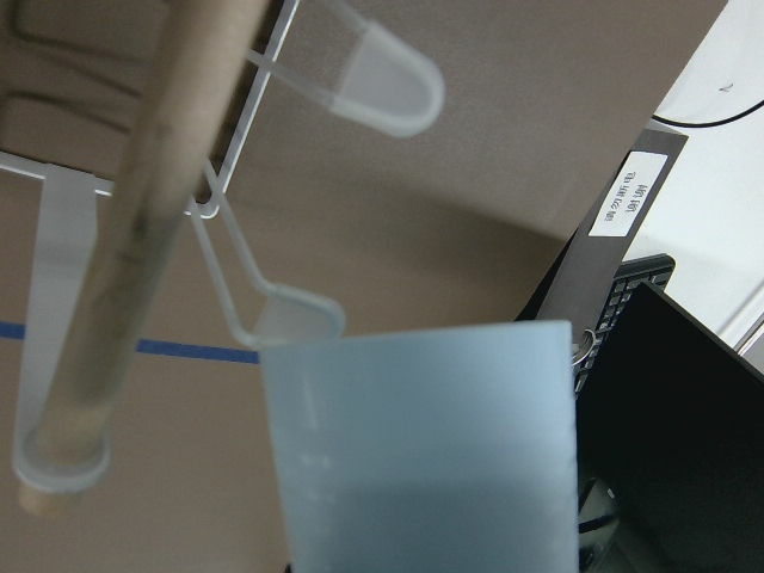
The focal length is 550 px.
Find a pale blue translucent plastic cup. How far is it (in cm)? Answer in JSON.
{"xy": [419, 448], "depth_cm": 9.8}
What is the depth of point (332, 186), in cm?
31.3
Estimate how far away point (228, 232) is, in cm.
30.2
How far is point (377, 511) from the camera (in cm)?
10.1
